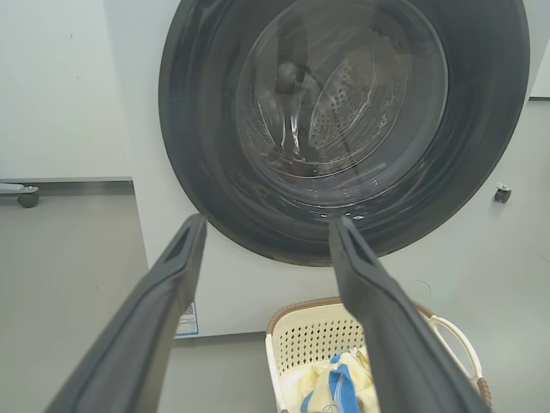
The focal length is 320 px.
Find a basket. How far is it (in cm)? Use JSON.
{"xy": [305, 322], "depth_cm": 54.8}
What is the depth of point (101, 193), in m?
1.16
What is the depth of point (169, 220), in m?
0.48
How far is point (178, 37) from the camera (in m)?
0.35
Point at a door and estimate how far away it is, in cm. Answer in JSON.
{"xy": [214, 48], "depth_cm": 37.1}
